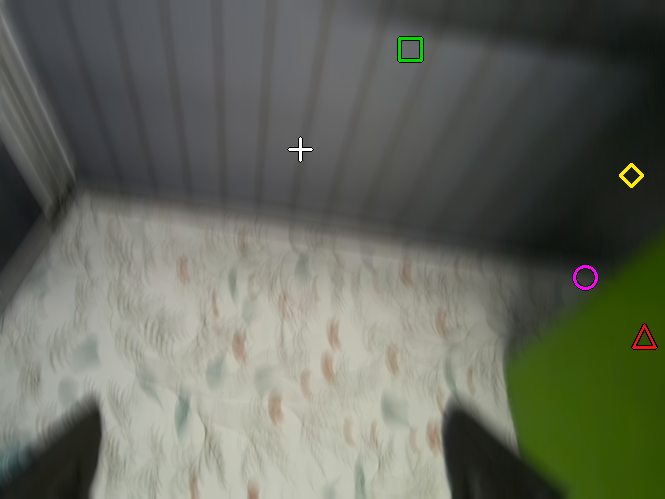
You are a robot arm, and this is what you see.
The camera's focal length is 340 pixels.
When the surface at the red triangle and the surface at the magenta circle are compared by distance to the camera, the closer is the surface at the red triangle.
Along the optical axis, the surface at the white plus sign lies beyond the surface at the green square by 9.4 centimeters.
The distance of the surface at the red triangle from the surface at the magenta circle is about 32.2 centimeters.
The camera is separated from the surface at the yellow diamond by 49.7 centimeters.
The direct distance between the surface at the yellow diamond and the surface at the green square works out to 33.0 centimeters.
